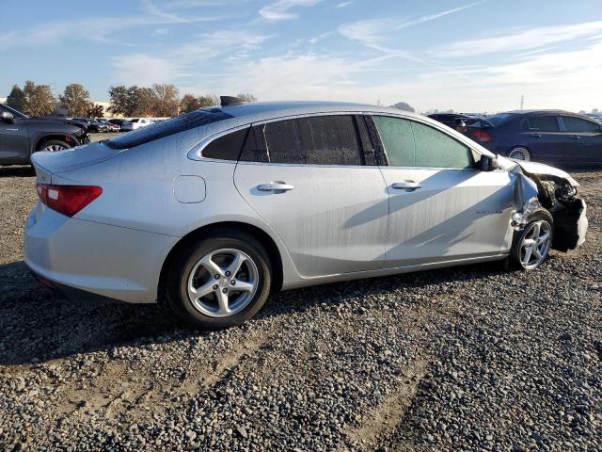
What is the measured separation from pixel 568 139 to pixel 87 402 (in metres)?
12.0

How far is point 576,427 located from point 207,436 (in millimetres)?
1854

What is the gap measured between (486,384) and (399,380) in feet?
1.64

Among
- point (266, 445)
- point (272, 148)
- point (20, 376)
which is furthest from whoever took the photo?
point (272, 148)

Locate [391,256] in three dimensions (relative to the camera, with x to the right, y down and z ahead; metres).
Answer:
(0.73, 0.25, 3.89)

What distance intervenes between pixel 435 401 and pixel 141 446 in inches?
60.3

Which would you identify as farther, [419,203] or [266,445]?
[419,203]

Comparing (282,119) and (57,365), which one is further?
(282,119)

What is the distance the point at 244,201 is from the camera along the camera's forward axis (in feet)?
10.7

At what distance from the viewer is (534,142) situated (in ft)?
36.3

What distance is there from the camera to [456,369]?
9.66 feet

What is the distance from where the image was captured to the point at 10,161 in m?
10.1

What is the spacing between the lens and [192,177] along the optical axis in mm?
3174

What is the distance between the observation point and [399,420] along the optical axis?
2486mm

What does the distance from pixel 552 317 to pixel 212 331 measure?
2.56m

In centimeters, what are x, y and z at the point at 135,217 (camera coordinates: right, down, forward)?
(-103, -5, 302)

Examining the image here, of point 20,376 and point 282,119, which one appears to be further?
point 282,119

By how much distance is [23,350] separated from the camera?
10.2ft

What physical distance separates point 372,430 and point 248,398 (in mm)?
687

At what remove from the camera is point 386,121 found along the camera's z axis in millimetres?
3934

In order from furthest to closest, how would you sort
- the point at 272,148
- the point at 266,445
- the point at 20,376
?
the point at 272,148 → the point at 20,376 → the point at 266,445

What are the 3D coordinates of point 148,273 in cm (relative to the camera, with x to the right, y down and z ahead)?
(-99, 31, 312)

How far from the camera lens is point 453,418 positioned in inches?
98.2
